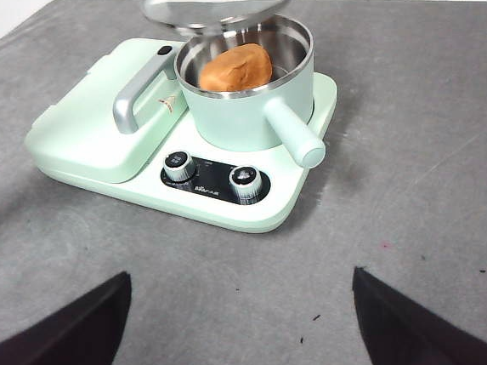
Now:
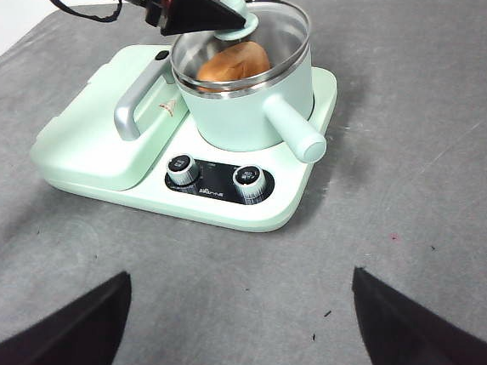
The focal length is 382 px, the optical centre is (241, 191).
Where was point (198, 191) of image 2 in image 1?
[193, 189]
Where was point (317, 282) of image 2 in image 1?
[307, 285]
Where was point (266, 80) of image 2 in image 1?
[268, 83]
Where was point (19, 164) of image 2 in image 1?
[13, 151]
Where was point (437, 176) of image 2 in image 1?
[430, 188]
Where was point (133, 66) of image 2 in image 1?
[135, 60]
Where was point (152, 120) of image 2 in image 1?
[151, 114]
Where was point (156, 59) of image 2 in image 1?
[159, 53]
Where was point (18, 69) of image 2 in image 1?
[16, 54]
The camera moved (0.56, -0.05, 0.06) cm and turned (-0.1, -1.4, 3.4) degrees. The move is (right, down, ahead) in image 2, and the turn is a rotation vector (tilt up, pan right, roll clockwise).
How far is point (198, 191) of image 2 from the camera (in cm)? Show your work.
Match in image 1: (193, 189)
Lens distortion: small
With the camera's turn undone = (193, 189) rotated by (0.1, 1.4, -3.4) degrees = (202, 191)
Parallax in x = 202 - 198 = 4 px, too small to triangulate
Estimated depth: about 42.8 cm
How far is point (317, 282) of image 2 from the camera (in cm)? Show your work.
Match in image 1: (307, 285)
Lens distortion: small
With the camera's turn undone = (307, 285) rotated by (0.1, 1.4, -3.4) degrees = (322, 280)
Parallax in x = 322 - 317 = 5 px, too small to triangulate
Estimated depth: about 38.9 cm
